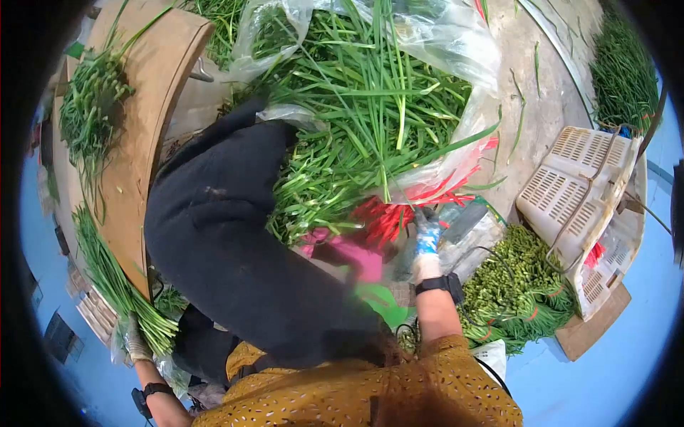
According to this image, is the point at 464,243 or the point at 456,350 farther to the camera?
the point at 464,243

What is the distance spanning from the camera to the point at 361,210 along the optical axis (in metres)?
0.618

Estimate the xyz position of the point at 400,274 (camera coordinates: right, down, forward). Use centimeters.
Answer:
(15.4, 20.8, 72.4)

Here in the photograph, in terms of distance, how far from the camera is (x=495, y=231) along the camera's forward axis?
0.640 m

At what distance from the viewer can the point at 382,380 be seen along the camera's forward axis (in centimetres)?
14.1

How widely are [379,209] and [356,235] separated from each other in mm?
98

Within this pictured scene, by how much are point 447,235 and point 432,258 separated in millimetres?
262

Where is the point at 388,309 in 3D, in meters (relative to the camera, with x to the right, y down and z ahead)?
(0.071, 0.209, 0.443)

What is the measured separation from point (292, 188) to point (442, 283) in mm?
334

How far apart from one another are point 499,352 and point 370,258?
0.611 meters

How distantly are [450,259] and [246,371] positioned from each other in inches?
26.90

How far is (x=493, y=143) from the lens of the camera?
1.714ft

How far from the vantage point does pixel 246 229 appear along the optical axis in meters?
0.217

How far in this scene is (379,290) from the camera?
45.6cm

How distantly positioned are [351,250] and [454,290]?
1.011 ft

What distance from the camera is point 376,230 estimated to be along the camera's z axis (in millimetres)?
642

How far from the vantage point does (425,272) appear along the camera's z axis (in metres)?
0.422

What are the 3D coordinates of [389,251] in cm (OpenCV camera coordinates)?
(10.4, 11.6, 67.2)

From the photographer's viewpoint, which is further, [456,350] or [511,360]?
[511,360]

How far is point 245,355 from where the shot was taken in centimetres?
25.1
